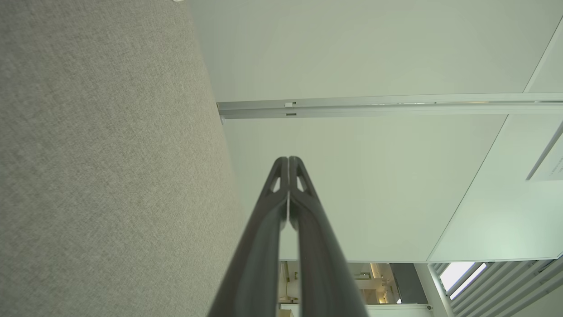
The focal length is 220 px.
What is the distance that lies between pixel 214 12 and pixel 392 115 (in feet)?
2.06

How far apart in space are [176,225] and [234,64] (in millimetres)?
540

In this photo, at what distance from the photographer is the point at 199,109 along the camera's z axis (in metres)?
0.32

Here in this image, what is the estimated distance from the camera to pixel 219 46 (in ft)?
2.05

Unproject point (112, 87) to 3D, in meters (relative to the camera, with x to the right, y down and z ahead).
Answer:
(-0.133, -0.056, 0.168)

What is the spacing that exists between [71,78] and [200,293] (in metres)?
0.31

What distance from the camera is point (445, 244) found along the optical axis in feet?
3.85

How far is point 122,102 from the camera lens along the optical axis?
0.18 metres

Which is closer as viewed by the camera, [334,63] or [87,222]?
[87,222]

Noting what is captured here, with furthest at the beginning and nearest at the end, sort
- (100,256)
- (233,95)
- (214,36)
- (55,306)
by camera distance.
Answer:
1. (233,95)
2. (214,36)
3. (100,256)
4. (55,306)

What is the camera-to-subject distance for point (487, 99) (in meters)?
0.67

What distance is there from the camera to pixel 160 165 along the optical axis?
0.751 feet

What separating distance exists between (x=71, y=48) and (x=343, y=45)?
61.6 cm

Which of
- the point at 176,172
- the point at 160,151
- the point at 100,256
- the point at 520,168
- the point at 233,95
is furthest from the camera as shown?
the point at 520,168

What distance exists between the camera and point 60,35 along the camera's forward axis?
128 mm

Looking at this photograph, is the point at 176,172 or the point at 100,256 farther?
the point at 176,172

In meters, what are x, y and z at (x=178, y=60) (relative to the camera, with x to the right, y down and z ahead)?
(-0.126, -0.119, 0.263)

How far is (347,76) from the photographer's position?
0.66 m

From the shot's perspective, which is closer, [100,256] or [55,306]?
[55,306]

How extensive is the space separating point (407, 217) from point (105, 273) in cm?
117.3

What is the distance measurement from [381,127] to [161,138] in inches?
28.61

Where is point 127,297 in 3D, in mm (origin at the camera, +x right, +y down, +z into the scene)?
(-132, 120, 187)

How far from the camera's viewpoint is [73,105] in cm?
13.8
